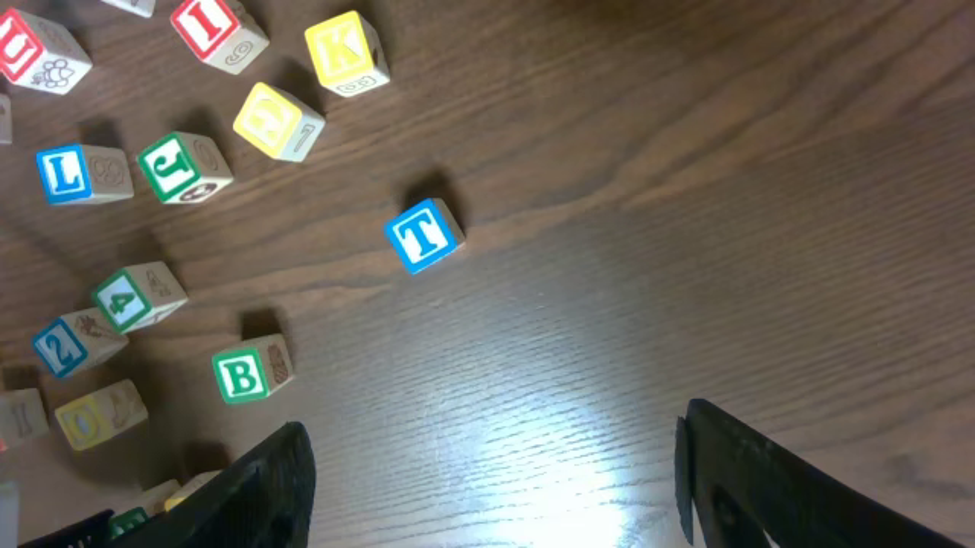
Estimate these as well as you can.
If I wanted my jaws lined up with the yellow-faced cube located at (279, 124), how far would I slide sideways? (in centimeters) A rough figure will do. My estimate is 11 cm to the left.
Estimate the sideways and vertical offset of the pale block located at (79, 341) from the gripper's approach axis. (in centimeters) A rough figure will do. The gripper should go 24 cm to the left and 9 cm down.
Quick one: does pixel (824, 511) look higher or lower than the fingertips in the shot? Pixel (824, 511) is lower in the shot.
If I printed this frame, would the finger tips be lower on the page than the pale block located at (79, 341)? Yes.
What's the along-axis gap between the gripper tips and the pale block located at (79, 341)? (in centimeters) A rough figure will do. The pale block located at (79, 341): 18 cm.
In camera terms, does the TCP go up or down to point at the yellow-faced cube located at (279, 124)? Up, in its own frame.
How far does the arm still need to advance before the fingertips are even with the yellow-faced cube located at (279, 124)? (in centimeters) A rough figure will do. 20 cm more.
